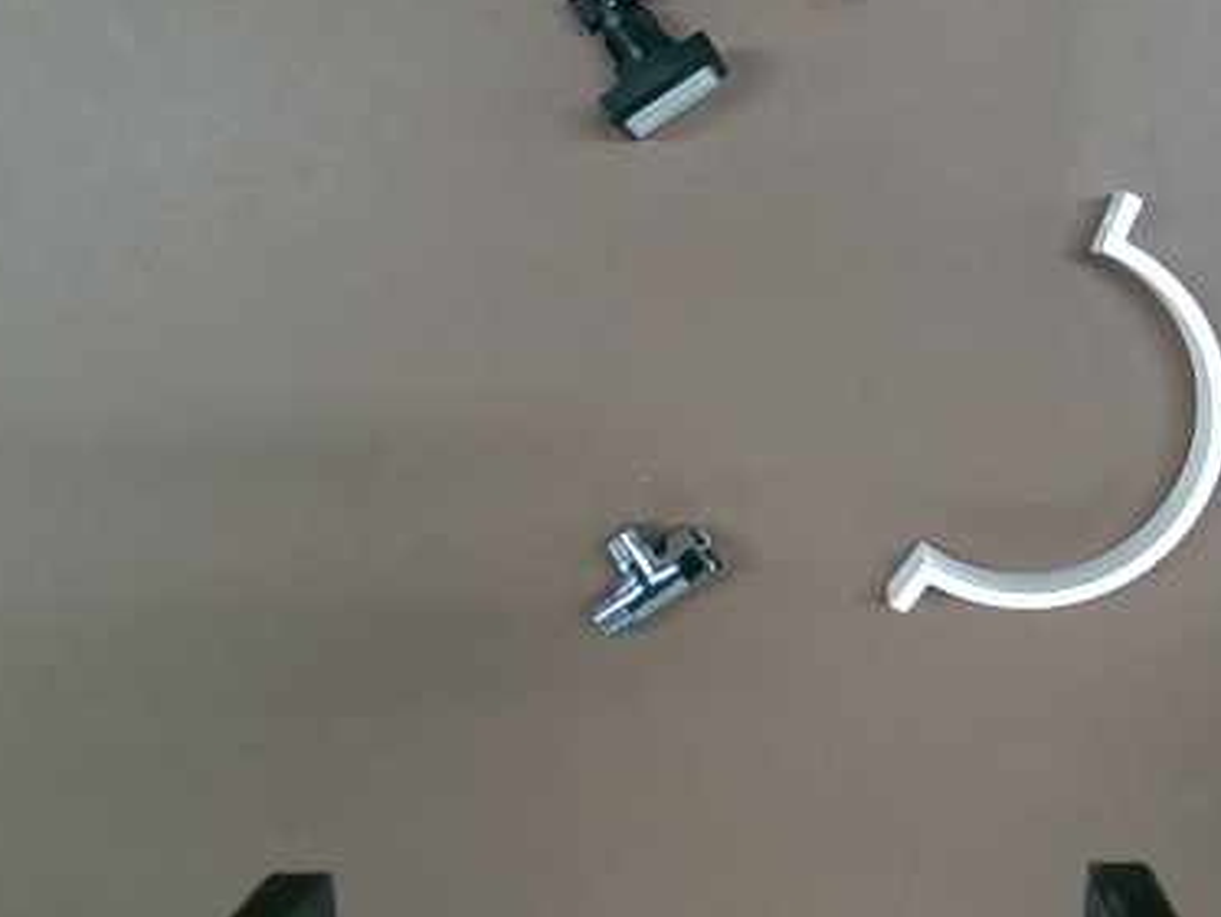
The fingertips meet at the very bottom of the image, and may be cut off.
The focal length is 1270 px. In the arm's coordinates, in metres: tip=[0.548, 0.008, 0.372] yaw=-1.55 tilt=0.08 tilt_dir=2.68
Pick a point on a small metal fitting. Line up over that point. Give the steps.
Small metal fitting: at (662, 568)
Where the gripper would land: (808, 421)
Gap right in the image ≈ -0.061 m
Gap up in the image ≈ -0.059 m
Image right, in the arm's axes = (cos(yaw), sin(yaw)) = (cos(-1.55), sin(-1.55)) = (0.021, -1.000)
Image up, in the arm's axes = (-sin(yaw), cos(yaw)) = (1.000, 0.021)
Move = gap right · image right + gap up · image up = -0.061 · (0.021, -1.000) + (-0.059) · (1.000, 0.021) = (-0.060, 0.060) m
Goal = tip + move = (0.548, 0.008) + (-0.060, 0.060) = (0.488, 0.068) m
Distance to move = √((-0.060)² + 0.060²) = 0.085 m
Lined up before the move (within 0.02 m)? 0.085 ≥ 0.02, so no
